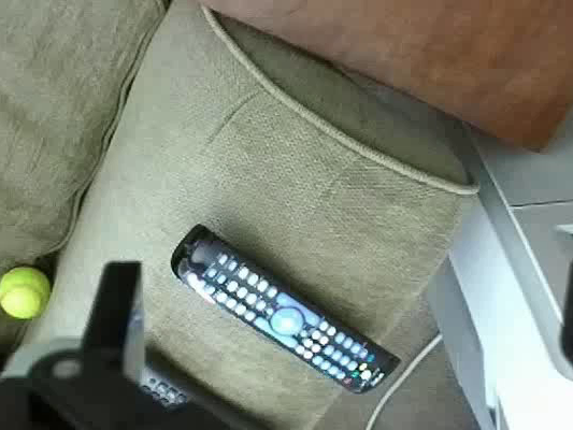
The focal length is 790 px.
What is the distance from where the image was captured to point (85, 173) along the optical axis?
0.881 metres

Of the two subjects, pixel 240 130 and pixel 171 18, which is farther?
pixel 171 18

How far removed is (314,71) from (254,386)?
0.296m

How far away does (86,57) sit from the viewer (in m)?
0.810

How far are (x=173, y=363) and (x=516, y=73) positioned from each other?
0.401m

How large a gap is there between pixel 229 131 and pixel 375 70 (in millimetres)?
139

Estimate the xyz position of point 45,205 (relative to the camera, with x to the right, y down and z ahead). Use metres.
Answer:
(-0.282, -0.010, 0.900)

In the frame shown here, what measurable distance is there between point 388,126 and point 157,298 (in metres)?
0.257

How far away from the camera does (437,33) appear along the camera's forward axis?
2.214 ft

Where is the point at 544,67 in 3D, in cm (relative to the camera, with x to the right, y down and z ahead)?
(21.8, -12.7, 69.4)

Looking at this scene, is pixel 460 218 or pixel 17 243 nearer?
pixel 460 218

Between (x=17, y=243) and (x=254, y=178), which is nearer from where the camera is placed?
(x=254, y=178)

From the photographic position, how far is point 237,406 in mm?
753

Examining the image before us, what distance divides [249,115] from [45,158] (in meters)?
0.322

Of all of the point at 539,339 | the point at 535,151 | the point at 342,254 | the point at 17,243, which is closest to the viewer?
the point at 539,339

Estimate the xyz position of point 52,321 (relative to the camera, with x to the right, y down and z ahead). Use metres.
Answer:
(-0.275, 0.125, 0.905)

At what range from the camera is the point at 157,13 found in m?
0.790

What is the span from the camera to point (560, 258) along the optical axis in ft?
2.046

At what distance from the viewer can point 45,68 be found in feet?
2.671

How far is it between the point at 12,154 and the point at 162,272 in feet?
0.909

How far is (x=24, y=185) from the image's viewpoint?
884 millimetres

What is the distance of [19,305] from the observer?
93.9cm

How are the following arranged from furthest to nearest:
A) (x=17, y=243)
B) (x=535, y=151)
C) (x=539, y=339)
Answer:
(x=17, y=243), (x=535, y=151), (x=539, y=339)
